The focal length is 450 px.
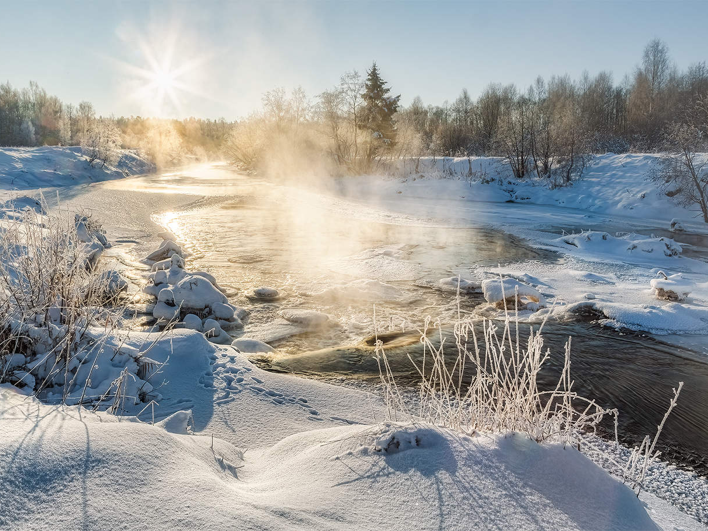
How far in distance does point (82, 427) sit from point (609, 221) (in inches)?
701

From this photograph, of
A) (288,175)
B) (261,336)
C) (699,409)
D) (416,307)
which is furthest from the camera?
(288,175)

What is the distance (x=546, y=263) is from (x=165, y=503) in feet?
32.3

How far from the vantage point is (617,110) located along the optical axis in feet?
164

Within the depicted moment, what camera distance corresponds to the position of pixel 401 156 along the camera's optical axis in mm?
34633

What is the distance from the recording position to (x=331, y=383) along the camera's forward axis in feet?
14.9

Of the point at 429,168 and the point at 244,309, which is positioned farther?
the point at 429,168

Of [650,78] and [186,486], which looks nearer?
[186,486]

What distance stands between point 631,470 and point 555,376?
9.37 feet

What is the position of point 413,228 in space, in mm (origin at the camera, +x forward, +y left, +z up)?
(14607, -1917, 1206)

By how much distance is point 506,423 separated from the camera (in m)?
2.46

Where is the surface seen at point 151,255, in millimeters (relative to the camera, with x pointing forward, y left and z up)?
(9642, 4395, 229)

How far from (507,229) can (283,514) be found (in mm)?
14108

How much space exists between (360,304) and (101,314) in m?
3.90

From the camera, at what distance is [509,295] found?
718 cm

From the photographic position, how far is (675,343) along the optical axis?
19.2 ft

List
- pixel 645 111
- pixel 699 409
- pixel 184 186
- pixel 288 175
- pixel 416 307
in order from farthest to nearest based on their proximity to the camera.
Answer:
pixel 645 111, pixel 288 175, pixel 184 186, pixel 416 307, pixel 699 409

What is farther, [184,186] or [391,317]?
[184,186]

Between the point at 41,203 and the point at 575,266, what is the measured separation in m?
9.52

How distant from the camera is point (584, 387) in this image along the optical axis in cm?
472

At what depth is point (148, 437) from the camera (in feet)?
6.81

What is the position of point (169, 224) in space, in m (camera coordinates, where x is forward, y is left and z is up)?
(14.01, 5.81, 1.28)

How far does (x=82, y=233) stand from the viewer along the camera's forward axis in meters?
10.0
